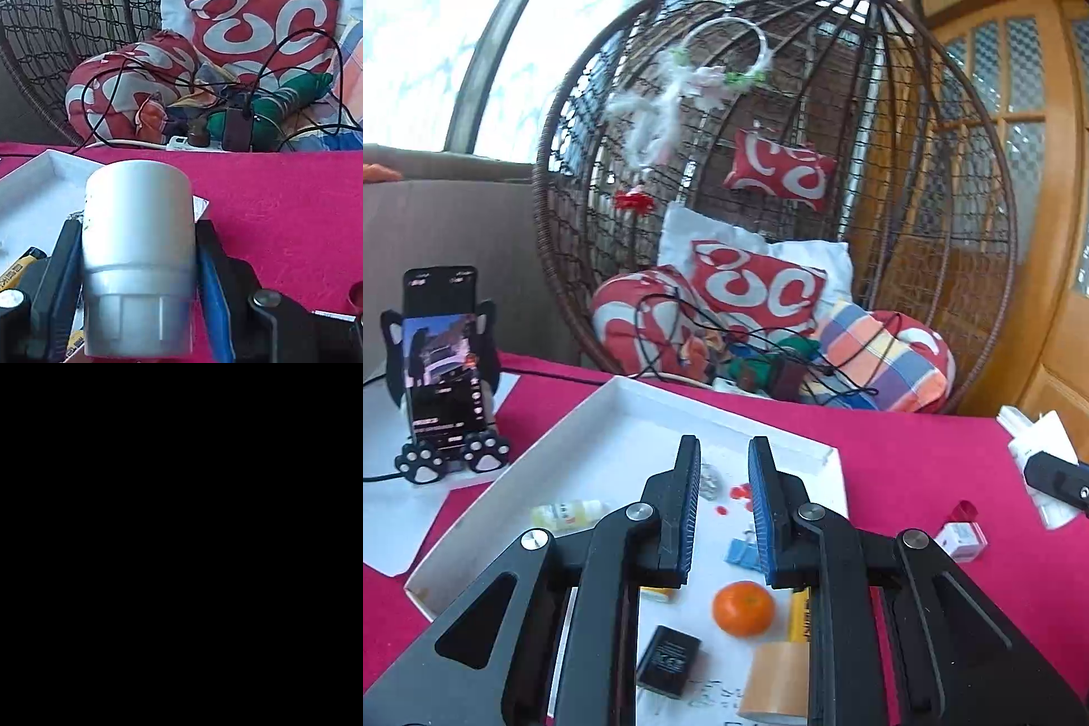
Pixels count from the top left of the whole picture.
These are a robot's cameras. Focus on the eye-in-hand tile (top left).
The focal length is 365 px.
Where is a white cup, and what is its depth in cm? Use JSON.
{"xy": [137, 257], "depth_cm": 9.4}
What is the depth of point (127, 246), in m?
0.10
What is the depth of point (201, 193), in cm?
42.1
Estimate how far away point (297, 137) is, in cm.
53.5
